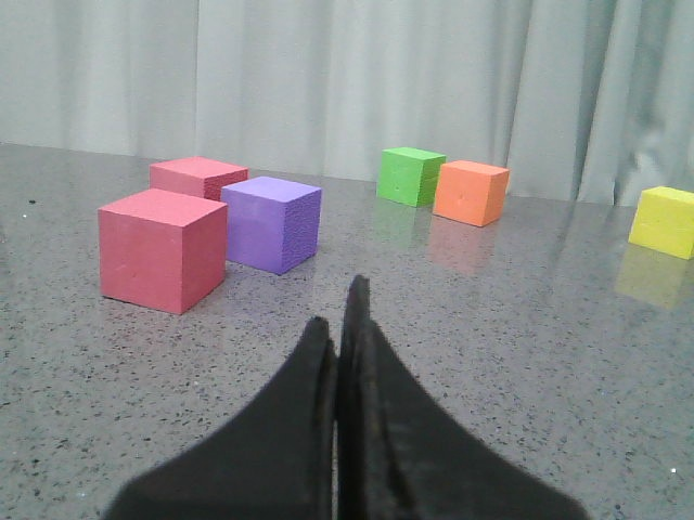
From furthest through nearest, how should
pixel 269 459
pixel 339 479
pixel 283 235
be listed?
pixel 283 235, pixel 339 479, pixel 269 459

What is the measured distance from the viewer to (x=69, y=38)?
0.732 metres

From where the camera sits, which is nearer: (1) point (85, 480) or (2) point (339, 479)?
(2) point (339, 479)

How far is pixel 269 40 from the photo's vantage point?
2.369 ft

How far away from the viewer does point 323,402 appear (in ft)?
0.291

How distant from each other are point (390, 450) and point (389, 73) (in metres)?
0.718

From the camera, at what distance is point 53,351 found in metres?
0.294

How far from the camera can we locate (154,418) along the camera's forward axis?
0.251 m

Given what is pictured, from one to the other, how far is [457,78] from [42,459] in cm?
65.5

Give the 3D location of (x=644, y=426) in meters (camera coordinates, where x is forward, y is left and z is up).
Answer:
(0.282, -0.156, -0.100)

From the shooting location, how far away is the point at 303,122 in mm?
755

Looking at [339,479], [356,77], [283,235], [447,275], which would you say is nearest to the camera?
[339,479]

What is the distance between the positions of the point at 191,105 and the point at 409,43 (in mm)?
313

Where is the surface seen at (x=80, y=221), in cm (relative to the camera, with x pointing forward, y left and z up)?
(49.2, 24.6, 1.3)

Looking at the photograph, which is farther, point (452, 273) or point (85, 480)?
point (452, 273)

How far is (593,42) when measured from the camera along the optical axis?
0.712 meters

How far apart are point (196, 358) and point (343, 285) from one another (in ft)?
0.466

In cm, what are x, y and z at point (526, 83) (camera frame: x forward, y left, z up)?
(71.0, -23.7, 20.2)

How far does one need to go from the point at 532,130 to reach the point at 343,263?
1.361ft

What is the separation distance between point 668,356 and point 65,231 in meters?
0.478

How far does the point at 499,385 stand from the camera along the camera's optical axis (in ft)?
1.002

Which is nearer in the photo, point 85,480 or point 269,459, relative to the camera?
point 269,459

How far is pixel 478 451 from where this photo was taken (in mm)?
67
